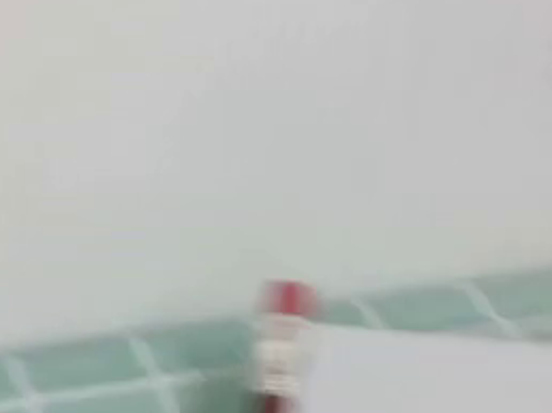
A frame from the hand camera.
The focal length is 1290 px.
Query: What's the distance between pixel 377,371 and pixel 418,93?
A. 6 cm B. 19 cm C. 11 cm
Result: C
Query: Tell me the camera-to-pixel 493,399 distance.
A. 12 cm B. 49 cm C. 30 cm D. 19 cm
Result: B
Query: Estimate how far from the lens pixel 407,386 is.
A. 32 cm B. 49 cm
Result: B
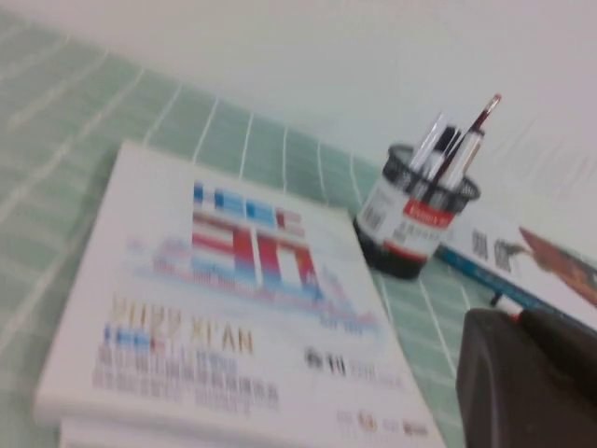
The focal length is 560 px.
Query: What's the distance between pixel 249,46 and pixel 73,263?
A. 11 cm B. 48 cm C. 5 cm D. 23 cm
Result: B
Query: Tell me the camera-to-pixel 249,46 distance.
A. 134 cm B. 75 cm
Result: B
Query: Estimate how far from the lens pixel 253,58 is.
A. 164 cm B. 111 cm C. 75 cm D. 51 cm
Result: C
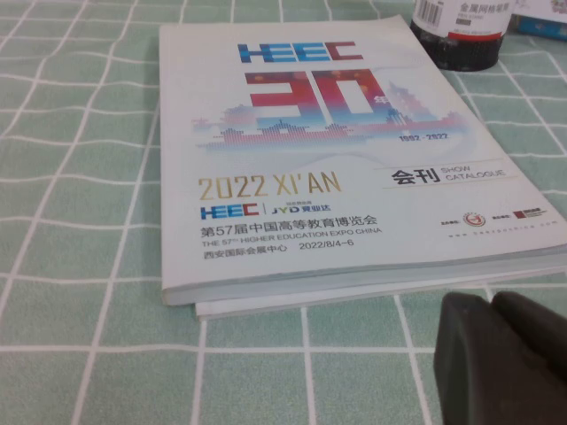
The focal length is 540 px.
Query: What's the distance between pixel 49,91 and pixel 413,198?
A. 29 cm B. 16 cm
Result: A
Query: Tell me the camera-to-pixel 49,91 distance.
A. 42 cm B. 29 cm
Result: A
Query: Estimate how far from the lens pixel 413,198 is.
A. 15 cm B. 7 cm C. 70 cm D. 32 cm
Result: D
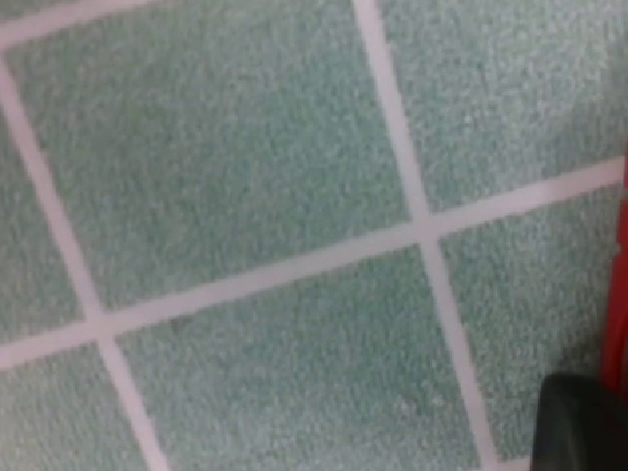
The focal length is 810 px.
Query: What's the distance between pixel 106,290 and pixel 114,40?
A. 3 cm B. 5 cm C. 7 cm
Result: A
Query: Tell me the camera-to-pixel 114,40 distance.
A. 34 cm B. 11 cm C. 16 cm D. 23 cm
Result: B
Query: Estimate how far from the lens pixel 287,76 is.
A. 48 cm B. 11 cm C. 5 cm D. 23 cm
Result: B
